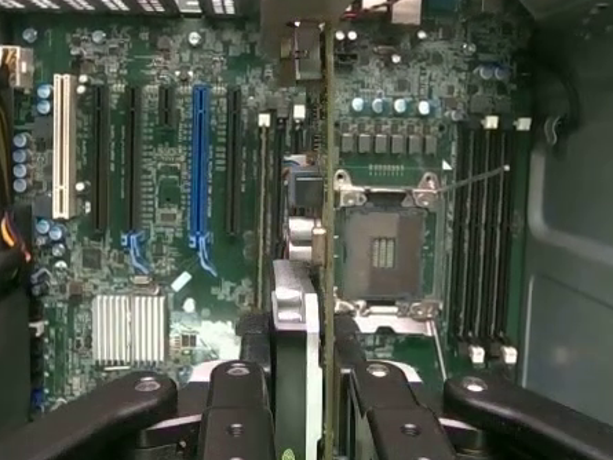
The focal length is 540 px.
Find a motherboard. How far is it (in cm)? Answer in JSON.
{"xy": [167, 143], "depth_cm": 33.6}
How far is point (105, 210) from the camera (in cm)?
33.3
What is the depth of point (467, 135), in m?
0.336
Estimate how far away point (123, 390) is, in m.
0.098
